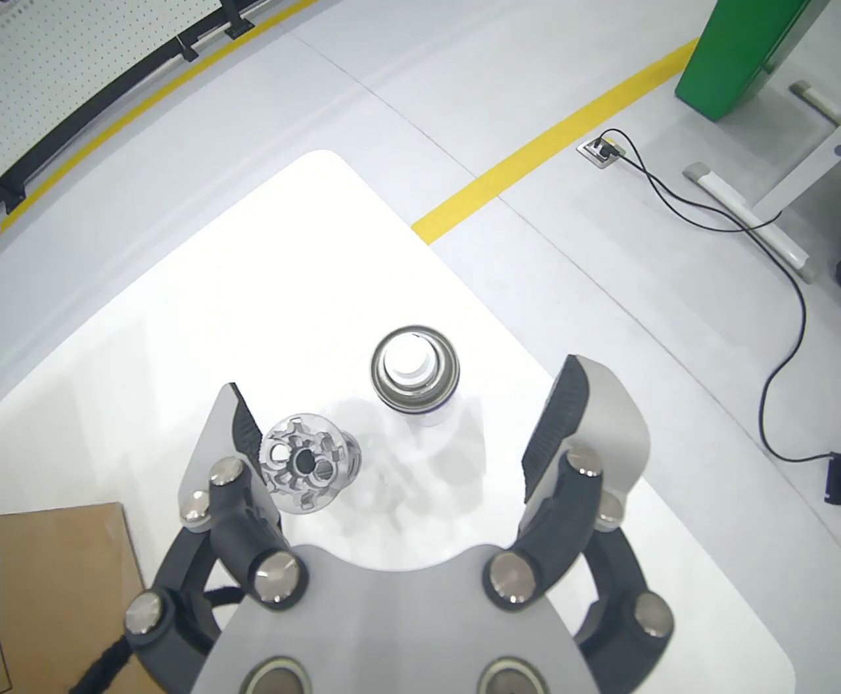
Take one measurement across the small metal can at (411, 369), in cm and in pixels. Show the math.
Actual size ≈ 4.3 cm
Edge pixels: (370, 369), (459, 369)
Size in pixels = 459 - 370 = 89 px
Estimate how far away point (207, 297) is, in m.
0.29
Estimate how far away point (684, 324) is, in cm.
85.5
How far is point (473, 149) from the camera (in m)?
1.10
